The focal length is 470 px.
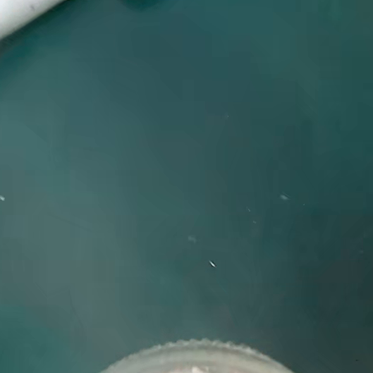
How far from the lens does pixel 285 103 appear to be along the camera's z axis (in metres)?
0.245

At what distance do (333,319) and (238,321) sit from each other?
4.2cm

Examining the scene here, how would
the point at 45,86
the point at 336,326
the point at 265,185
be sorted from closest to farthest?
the point at 336,326 → the point at 265,185 → the point at 45,86

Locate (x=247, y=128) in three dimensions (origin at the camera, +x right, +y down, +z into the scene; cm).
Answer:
(3.1, -2.7, 24.6)

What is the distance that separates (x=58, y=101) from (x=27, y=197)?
0.056 metres

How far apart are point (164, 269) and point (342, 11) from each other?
152 mm

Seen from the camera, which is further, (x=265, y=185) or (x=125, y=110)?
(x=125, y=110)

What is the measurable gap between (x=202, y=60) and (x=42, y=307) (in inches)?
5.97

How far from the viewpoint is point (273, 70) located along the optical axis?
0.252 m

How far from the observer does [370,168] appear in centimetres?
22.3

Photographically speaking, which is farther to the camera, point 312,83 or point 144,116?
point 144,116

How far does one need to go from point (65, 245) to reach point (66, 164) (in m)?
0.044

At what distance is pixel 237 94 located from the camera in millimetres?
254

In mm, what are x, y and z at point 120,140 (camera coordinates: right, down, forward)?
(-37, -23, 266)

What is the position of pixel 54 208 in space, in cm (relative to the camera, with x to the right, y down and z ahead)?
(-7.4, 1.2, 26.4)

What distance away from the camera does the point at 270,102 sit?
0.811 feet

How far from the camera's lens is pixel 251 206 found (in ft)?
0.765

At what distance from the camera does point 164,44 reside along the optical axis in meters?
0.276

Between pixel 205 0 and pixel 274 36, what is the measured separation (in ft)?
0.155

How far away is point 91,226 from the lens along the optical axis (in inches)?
10.02

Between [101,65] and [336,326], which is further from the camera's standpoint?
[101,65]

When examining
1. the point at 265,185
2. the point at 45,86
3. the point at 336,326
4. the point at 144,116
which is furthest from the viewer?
the point at 45,86

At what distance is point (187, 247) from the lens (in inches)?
9.28
